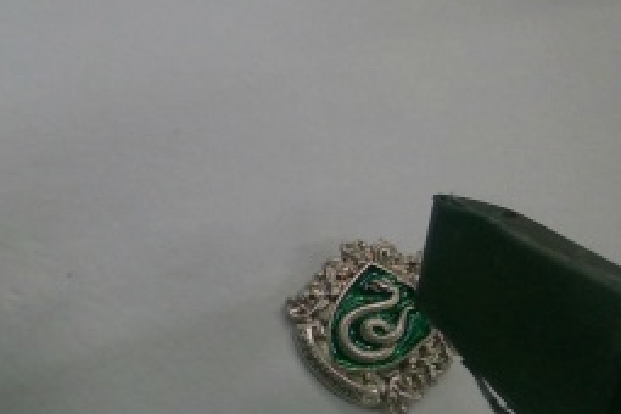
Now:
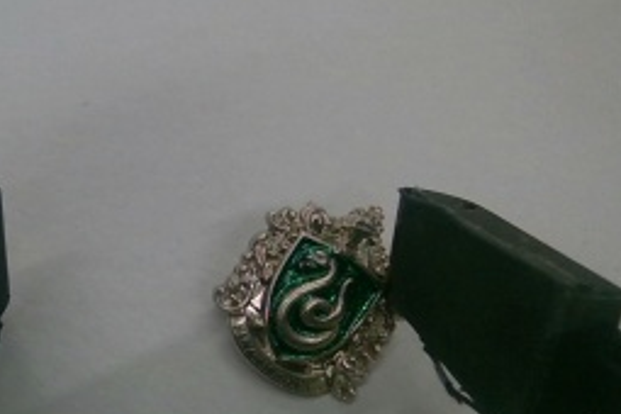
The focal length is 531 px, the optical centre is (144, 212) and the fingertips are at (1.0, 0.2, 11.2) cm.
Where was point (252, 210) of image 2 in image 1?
[323, 234]
